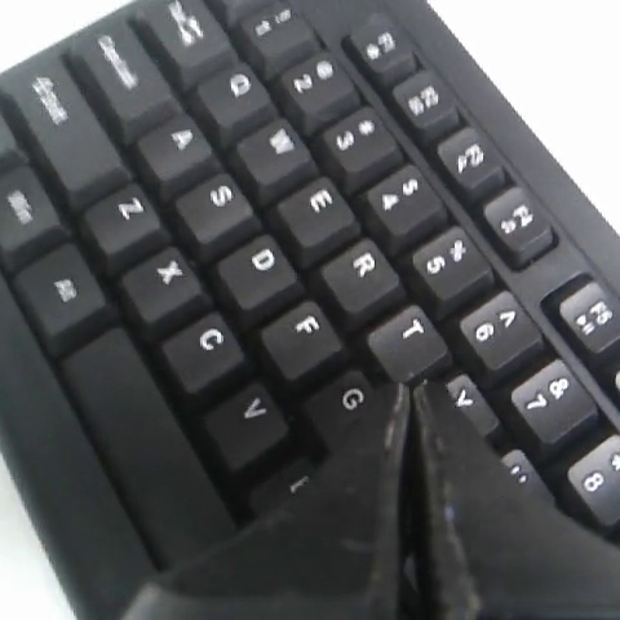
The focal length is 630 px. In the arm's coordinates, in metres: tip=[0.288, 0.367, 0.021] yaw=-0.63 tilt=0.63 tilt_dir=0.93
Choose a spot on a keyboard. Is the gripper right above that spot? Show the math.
Keyboard: pixel (217, 280)
Going straight down, the gripper lands at: (407, 462)
Gap right in the picture ≈ -0.044 m
Gap up in the picture ≈ 0.038 m
Picture right, in the arm's axes = (cos(yaw), sin(yaw)) = (cos(-0.63), sin(-0.63)) = (0.808, -0.589)
Picture up, in the arm's axes = (-sin(yaw), cos(yaw)) = (0.589, 0.808)
Move = gap right × picture right + gap up × picture up = -0.044 × (0.808, -0.589) + 0.038 × (0.589, 0.808) = (-0.013, 0.057) m
Target = tip + move = (0.288, 0.367) + (-0.013, 0.057) = (0.275, 0.424) m
Length of the move = √((-0.013)² + 0.057²) = 0.058 m
Lined up (within 0.02 m)? 0.058 ≥ 0.02, so no
